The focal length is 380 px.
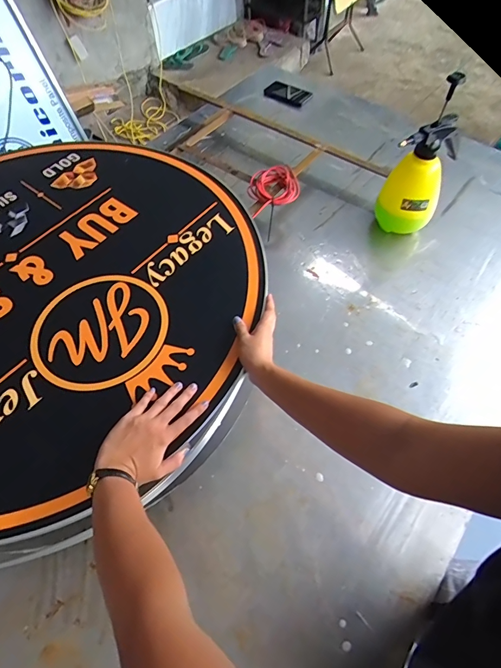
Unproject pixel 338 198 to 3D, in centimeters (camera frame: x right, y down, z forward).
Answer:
(25.9, -40.2, 112.6)

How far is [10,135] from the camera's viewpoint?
1.690 metres

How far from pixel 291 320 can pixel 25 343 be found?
0.528m

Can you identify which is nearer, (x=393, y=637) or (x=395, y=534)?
(x=393, y=637)

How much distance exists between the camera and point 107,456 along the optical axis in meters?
0.502

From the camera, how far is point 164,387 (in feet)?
1.998

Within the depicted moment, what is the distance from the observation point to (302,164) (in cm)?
128.6

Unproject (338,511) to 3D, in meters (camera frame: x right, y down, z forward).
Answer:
(0.150, 0.303, 0.652)

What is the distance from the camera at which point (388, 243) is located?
1.010 m

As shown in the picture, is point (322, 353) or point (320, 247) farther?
point (320, 247)

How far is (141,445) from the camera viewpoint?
523mm

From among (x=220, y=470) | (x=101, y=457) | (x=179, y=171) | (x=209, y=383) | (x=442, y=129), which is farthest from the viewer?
(x=179, y=171)

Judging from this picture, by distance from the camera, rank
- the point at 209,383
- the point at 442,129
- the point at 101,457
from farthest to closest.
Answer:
the point at 442,129, the point at 209,383, the point at 101,457

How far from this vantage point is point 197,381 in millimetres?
612

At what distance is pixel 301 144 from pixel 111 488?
1.120 metres

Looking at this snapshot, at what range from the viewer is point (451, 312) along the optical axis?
86.3cm

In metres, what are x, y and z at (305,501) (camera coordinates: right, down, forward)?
(0.095, 0.289, 0.655)

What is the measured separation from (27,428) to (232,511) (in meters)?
0.355

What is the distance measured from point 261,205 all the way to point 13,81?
1.483m

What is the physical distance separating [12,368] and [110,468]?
28.9cm

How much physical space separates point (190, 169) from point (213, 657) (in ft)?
2.980

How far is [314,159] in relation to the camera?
121.2 centimetres

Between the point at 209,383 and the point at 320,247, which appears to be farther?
the point at 320,247
